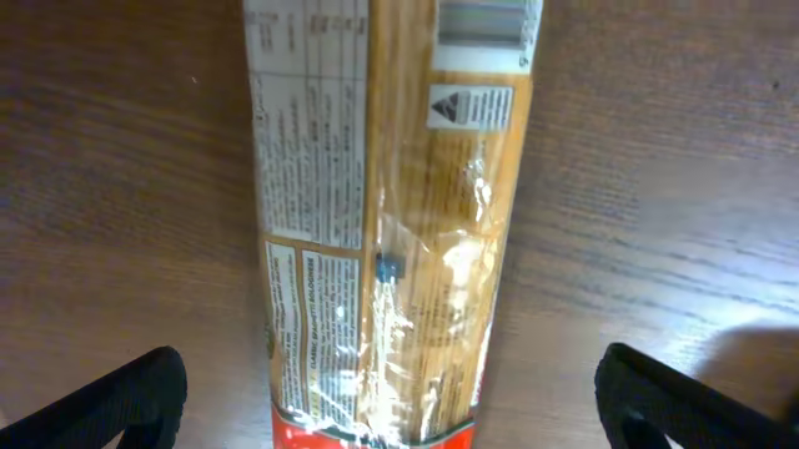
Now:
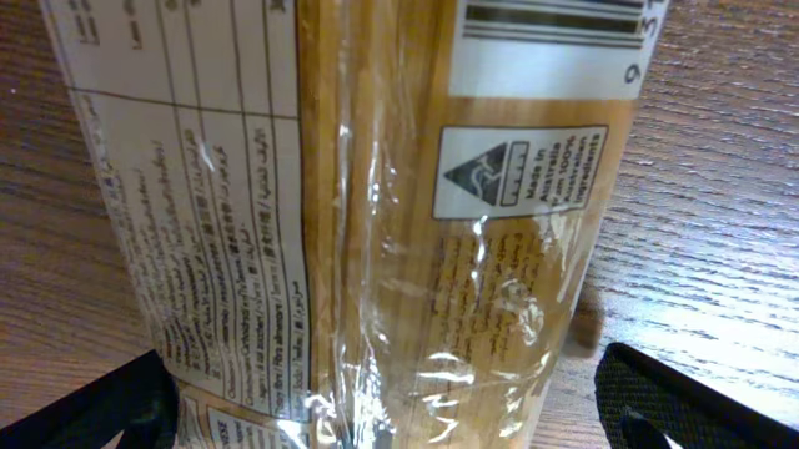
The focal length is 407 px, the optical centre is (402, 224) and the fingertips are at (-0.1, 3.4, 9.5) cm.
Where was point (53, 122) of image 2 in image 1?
[219, 103]
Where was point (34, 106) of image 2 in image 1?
[210, 93]
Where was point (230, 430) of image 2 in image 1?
[314, 263]
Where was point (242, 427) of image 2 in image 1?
[322, 259]
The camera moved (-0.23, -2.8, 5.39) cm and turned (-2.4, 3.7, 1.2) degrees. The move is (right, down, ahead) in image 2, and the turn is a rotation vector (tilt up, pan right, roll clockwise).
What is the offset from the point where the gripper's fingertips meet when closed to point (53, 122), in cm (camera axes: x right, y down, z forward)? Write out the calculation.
In image 1: (219, 103)
Lens distortion: small
With the camera's turn undone = (219, 103) rotated by (2.4, -3.7, -1.2) degrees = (181, 84)
Parallax in x = 181 − 53 = 128 px
Pixels from centre = 181 − 402 = -221 px
Depth = (focal length × move right − pixels from centre × move ahead) ÷ parallax = (407 × (-0.23) − (-221) × 5.39) ÷ 128 = (-93.61 − (-1191.19)) ÷ 128 = 1097.58 ÷ 128 = 8.6 cm
Right of the camera = (x − centre x) × depth ÷ focal length = (53 − 402) × 8.6 ÷ 407 = -7.4 cm
Down from the camera = (y − centre y) × depth ÷ focal length = (122 − 224) × 8.6 ÷ 407 = -2.2 cm
Offset = (right, down, depth) − fingertips = (-7.4, -2.2, 8.6) − (-0.1, 3.4, 9.5) = (-7.3, -5.6, -0.9) cm
Between the fingers? no
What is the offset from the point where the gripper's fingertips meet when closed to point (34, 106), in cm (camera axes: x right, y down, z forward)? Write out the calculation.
In image 1: (210, 93)
Lens distortion: small
With the camera's turn undone = (210, 93) rotated by (2.4, -3.7, -1.2) degrees = (171, 74)
Parallax in x = 171 − 34 = 137 px
Pixels from centre = 171 − 402 = -231 px
Depth = (focal length × move right − pixels from centre × move ahead) ÷ parallax = (407 × (-0.23) − (-231) × 5.39) ÷ 137 = (-93.61 − (-1245.09)) ÷ 137 = 1151.48 ÷ 137 = 8.4 cm
Right of the camera = (x − centre x) × depth ÷ focal length = (34 − 402) × 8.4 ÷ 407 = -7.6 cm
Down from the camera = (y − centre y) × depth ÷ focal length = (106 − 224) × 8.4 ÷ 407 = -2.4 cm
Offset = (right, down, depth) − fingertips = (-7.6, -2.4, 8.4) − (-0.1, 3.4, 9.5) = (-7.5, -5.8, -1.1) cm
Between the fingers? no
